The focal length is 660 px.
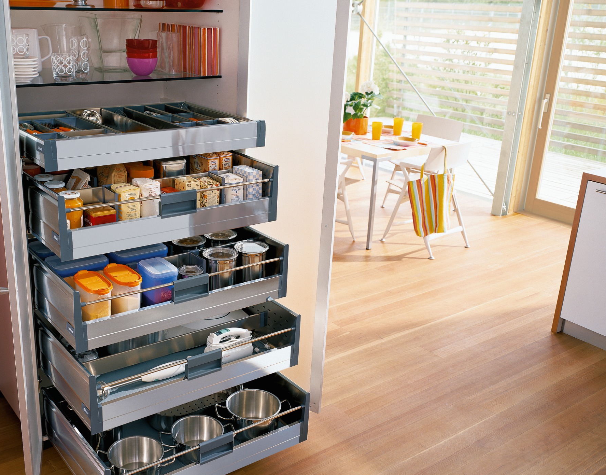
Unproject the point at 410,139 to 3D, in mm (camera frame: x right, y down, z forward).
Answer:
(762, -697, 4809)

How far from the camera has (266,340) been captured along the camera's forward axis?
2.29 m

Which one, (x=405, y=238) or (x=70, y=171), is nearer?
(x=70, y=171)

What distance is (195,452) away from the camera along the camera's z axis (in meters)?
2.03

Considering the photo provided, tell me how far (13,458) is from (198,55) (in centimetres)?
155

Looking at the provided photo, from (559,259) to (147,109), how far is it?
330 centimetres

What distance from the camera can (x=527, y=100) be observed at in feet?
17.7

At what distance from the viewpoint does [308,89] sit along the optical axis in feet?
7.57

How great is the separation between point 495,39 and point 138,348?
4583 mm

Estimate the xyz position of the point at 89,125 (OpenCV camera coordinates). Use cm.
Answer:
(-65, -34, 200)

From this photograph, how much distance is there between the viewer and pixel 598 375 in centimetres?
317

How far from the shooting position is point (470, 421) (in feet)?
8.92

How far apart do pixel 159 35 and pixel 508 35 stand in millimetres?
3960

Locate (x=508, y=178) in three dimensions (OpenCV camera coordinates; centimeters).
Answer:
(166, -48, 553)

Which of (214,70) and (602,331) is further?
(602,331)

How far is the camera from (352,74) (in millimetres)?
7074

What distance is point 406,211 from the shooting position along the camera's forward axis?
5510mm

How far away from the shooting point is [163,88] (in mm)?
2508

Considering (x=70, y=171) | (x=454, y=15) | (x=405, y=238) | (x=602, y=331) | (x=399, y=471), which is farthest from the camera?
(x=454, y=15)

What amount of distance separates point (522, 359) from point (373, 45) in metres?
4.30

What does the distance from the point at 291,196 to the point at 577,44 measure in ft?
12.1

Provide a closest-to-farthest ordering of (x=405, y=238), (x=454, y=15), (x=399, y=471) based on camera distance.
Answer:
(x=399, y=471), (x=405, y=238), (x=454, y=15)

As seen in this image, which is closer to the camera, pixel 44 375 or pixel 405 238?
pixel 44 375
